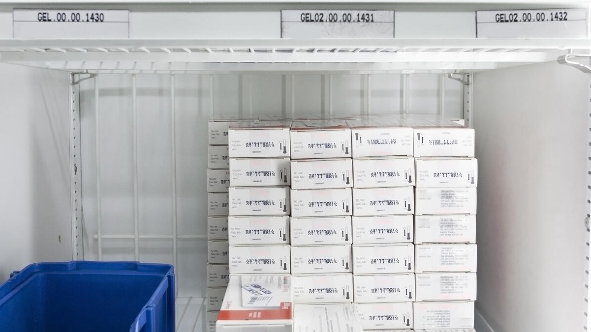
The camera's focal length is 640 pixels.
closest to cam between the stack of white boxes located at (444, 225) and pixel (418, 101)? stack of white boxes located at (444, 225)
How far does pixel (382, 252) sit from the stack of white boxes located at (444, 225) (metres)? 0.080
depth from camera for pixel (224, 85)
I need it in metres. 1.003
